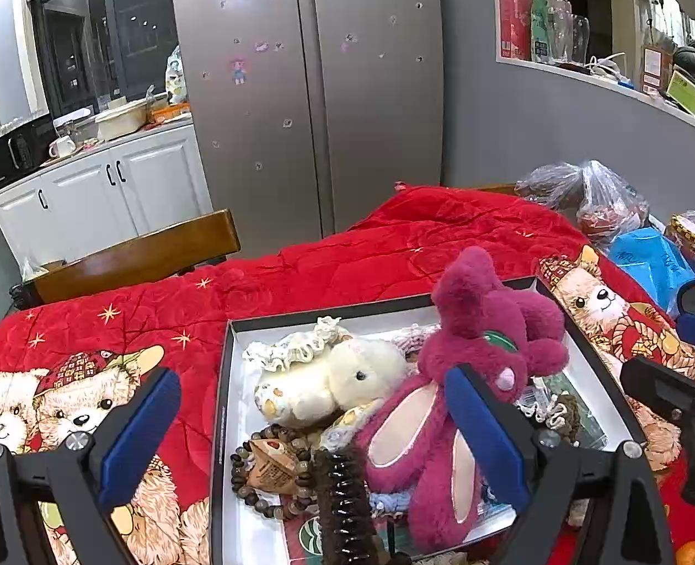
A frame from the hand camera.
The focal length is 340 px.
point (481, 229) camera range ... 43.3 centimetres
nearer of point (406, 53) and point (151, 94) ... point (406, 53)
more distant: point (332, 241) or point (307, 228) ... point (307, 228)
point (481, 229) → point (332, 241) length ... 20.2 centimetres
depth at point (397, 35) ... 89.1 centimetres
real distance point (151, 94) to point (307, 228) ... 108.7 centimetres
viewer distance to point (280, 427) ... 20.5 centimetres
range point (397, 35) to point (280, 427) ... 115.5 centimetres
